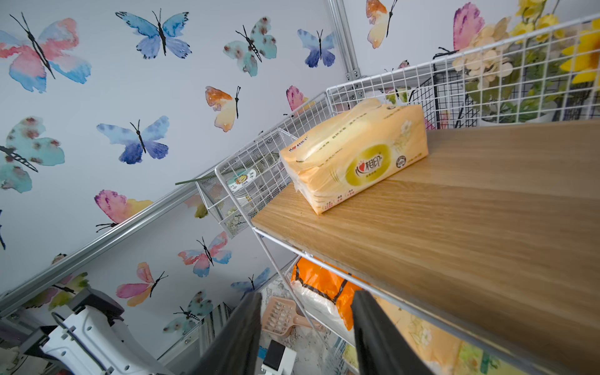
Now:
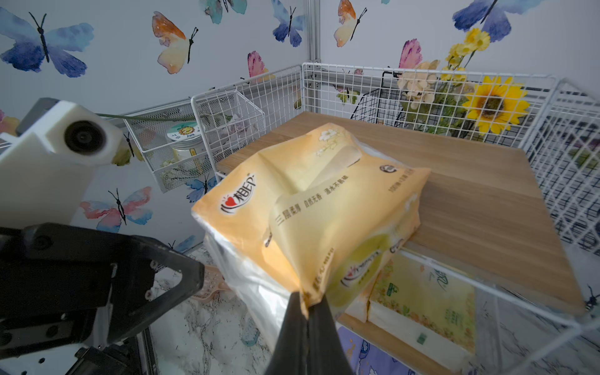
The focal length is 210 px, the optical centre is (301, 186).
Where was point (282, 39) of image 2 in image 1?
[315, 64]
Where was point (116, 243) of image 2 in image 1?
moved
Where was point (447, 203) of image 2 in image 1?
[550, 245]
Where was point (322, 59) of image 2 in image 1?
[360, 67]
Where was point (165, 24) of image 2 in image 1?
[215, 93]
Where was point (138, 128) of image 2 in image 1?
[208, 185]
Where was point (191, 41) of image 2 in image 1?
[237, 99]
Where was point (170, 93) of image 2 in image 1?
[227, 148]
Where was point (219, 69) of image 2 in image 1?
[263, 113]
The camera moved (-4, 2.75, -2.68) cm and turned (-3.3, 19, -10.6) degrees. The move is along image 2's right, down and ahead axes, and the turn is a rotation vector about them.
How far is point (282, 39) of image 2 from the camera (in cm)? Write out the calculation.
Match in image 1: (315, 64)
Lens distortion: small, but non-square pixels can throw off triangulation
Depth ≈ 64.4 cm
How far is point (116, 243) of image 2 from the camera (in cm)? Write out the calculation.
Match in image 1: it moved, so can't triangulate
Depth ≈ 13.9 cm
